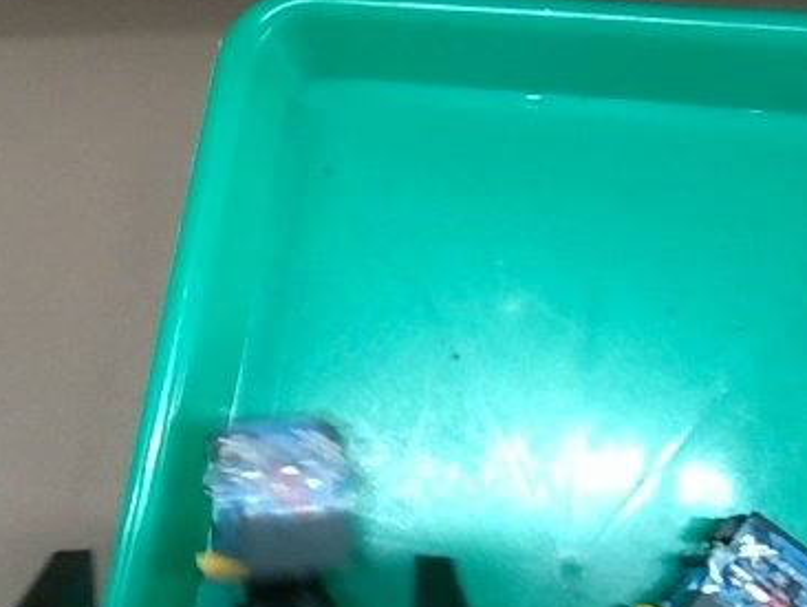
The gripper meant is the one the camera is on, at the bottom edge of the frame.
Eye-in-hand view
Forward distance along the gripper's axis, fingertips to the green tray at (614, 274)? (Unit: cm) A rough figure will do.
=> Roughly 11 centimeters
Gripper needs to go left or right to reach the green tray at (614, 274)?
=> Right
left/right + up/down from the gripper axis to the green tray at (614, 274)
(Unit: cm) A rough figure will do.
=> 10 centimeters to the right, 5 centimeters up
